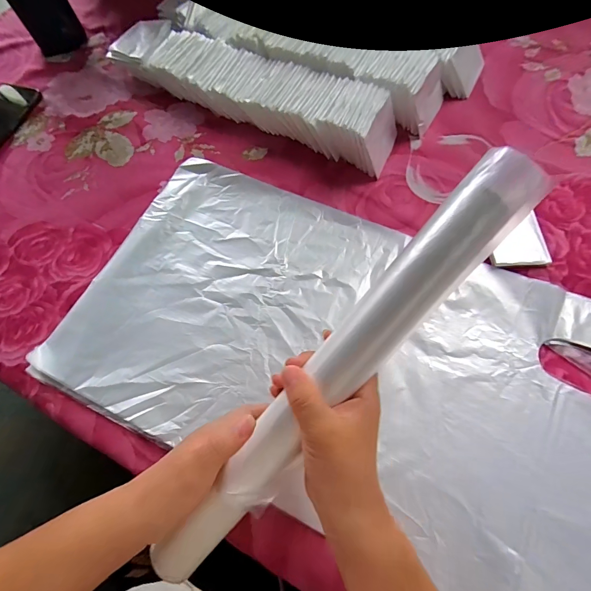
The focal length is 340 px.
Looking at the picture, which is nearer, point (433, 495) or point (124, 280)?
point (433, 495)

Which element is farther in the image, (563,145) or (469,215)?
(563,145)

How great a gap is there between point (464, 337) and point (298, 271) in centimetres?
18.8

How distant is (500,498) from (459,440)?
5.3 cm

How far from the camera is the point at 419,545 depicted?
283mm

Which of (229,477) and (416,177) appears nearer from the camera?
(229,477)

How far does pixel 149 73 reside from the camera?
484 mm

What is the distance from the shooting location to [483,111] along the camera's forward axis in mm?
471

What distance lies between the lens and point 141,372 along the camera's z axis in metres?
0.352

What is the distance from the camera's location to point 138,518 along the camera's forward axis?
21.6cm

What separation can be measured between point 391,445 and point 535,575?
136 millimetres

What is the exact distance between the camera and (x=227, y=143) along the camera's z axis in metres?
0.473

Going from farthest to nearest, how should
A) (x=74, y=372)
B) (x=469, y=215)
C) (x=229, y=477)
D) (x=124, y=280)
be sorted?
(x=124, y=280), (x=74, y=372), (x=229, y=477), (x=469, y=215)

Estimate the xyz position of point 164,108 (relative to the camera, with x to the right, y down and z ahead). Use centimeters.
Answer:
(-18.9, -27.0, 49.5)

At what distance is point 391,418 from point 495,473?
9.6 centimetres

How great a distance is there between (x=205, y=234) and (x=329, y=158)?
0.190 m

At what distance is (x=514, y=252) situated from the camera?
0.373 m

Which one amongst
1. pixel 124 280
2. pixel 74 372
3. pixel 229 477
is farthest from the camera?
pixel 124 280

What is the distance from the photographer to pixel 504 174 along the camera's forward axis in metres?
0.219

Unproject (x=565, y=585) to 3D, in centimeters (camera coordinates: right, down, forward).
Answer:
(21.1, 22.6, 26.7)

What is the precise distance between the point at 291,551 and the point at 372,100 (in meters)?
0.479

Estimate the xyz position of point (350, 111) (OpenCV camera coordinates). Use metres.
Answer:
(0.066, -0.221, 0.411)

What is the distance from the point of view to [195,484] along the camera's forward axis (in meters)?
0.220
